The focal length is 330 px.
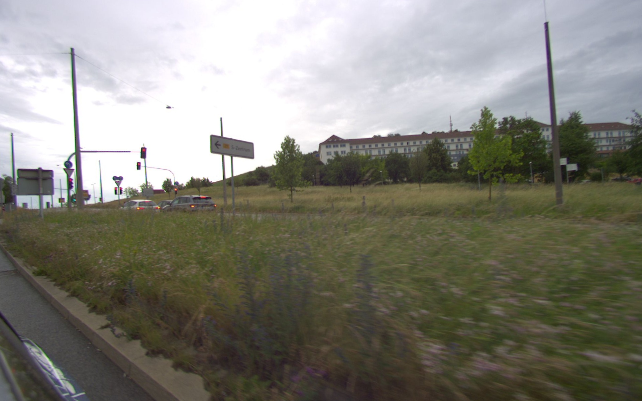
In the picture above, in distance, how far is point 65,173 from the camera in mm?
25454

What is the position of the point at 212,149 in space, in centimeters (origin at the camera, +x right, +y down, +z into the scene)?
(-340, -158, 1091)

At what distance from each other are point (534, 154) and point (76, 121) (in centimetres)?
5739

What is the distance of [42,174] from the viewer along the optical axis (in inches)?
586

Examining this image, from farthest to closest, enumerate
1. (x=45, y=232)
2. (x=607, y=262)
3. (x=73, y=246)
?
(x=45, y=232) > (x=73, y=246) > (x=607, y=262)

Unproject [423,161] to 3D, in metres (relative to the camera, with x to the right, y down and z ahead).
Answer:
(15.18, -5.20, 47.33)

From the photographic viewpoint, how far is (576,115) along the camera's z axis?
180 feet

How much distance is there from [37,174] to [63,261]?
441 inches

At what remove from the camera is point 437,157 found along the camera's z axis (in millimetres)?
77828

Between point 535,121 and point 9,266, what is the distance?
63898 mm

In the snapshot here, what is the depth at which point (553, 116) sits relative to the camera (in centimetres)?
1880

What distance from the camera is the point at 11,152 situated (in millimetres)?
49411

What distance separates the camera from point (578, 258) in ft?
8.47

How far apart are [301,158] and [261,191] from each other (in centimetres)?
3996

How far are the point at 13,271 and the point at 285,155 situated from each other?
101ft

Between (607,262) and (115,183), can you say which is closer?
(607,262)

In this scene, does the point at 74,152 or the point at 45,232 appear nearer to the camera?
the point at 45,232

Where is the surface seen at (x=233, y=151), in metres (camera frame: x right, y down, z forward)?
(-2.85, -1.63, 11.60)

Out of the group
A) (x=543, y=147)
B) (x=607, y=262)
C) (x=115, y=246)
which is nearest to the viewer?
(x=607, y=262)

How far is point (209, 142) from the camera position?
10.6 m

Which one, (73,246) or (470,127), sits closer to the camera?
(73,246)

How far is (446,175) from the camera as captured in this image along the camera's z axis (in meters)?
75.3

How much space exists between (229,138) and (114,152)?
2314 cm
